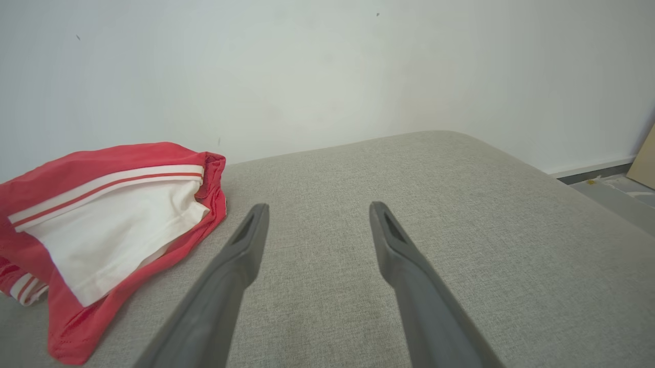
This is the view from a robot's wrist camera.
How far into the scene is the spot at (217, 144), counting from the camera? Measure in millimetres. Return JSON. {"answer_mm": 562}
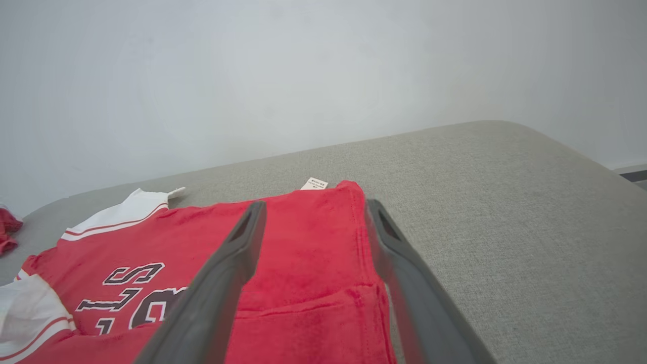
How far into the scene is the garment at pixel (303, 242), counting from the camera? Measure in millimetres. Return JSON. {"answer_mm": 257}
